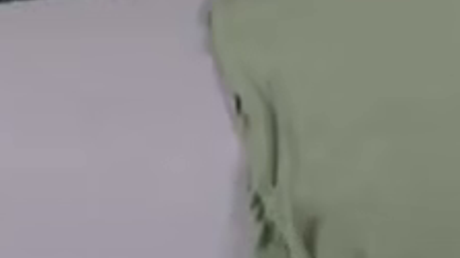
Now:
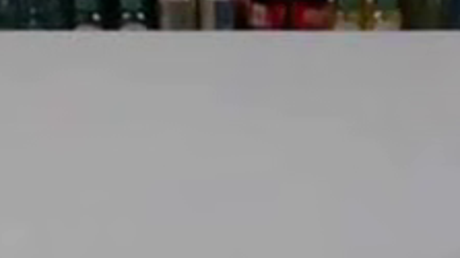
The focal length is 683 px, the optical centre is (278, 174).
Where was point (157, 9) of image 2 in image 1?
hidden
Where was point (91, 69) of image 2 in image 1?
[9, 23]
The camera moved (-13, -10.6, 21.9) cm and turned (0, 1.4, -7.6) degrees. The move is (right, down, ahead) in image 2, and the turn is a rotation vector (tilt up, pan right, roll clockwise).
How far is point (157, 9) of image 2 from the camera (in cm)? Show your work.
Same point in image 1: hidden, so can't triangulate
Depth ≈ 115.2 cm
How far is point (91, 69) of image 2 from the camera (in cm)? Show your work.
Same point in image 1: (9, 23)
Lens distortion: small
Without the rotation = (9, 23) rotated by (0, -1.4, 7.6) degrees = (12, -14)
Parallax in y = -14 - 69 = -83 px
Pixels from centre = -14 - 174 = -188 px
Depth = (focal length × move down - pixels from centre × move ahead) / parallax = (683 × (-10.6) - (-188) × 21.9) / (-83) = (-7239.8 - (-4117.2)) / (-83) = -3122.6 / (-83) = 37.6 cm
